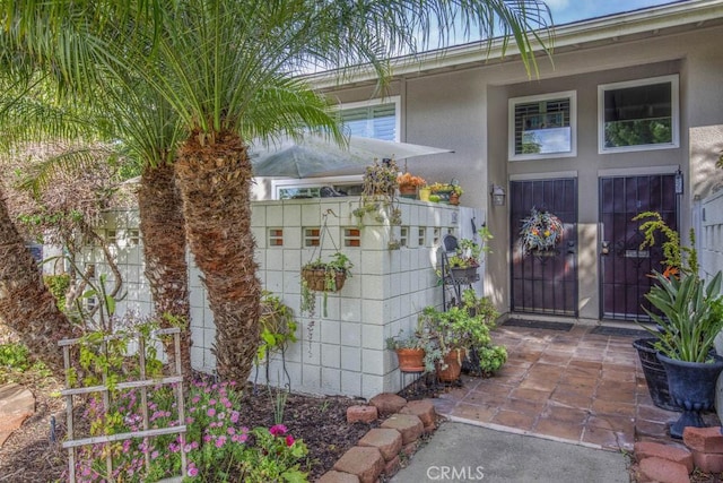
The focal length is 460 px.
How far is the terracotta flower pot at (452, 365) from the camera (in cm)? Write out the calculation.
Edge pixels: (455, 348), (448, 382)
Real size ~ 33.8 cm
Apparent size = sqrt((455 - 448)**2 + (382 - 348)**2) = 35 px
Distance = focal length * real size / apparent size = 460 * 33.8 / 35 = 444.2 cm
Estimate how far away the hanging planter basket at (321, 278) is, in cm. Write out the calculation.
Edge pixels: (301, 277), (346, 279)
Real size ~ 38.8 cm
Apparent size = sqrt((346 - 301)**2 + (279 - 277)**2) = 45 px
Distance = focal length * real size / apparent size = 460 * 38.8 / 45 = 396.6 cm
